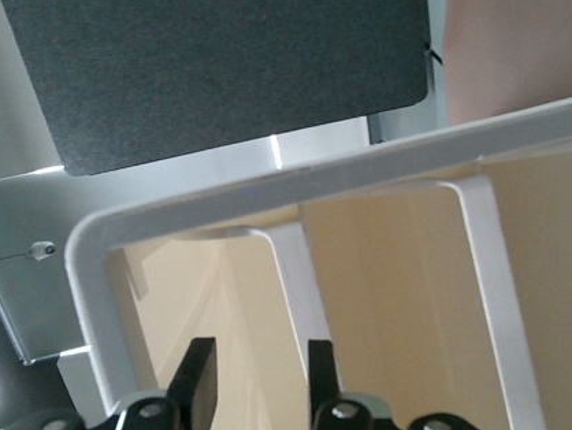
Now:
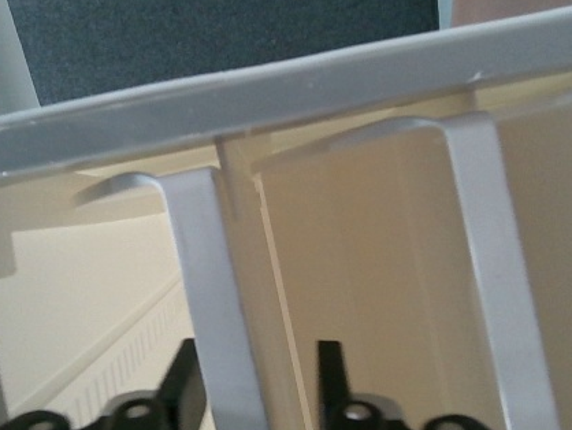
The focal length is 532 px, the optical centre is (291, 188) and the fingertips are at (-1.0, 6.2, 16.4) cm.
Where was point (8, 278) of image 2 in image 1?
[143, 296]
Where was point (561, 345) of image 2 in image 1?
[540, 329]
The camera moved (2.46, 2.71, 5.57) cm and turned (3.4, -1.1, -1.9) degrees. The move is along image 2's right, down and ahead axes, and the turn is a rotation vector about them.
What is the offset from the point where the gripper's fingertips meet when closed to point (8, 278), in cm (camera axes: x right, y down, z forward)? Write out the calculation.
In image 1: (143, 296)
Lens distortion: small
Without the rotation = (143, 296) rotated by (-3.4, 1.1, 1.9) degrees = (148, 324)
Parallax in x = 148 - 8 = 140 px
Pixels from centre = 148 - 291 = -143 px
Depth = (focal length * move right - pixels from centre * move ahead) / parallax = (532 * 2.46 - (-143) * 5.57) / 140 = (1308.72 - (-796.51)) / 140 = 2105.23 / 140 = 15.0 cm
Right of the camera = (x - centre x) * depth / focal length = (8 - 291) * 15.0 / 532 = -8.0 cm
Down from the camera = (y - centre y) * depth / focal length = (278 - 188) * 15.0 / 532 = 2.5 cm
Offset = (right, down, depth) - fingertips = (-8.0, 2.5, 15.0) - (-1.0, 6.2, 16.4) = (-7.0, -3.7, -1.4) cm
Would the fingertips close on that exact spot? no
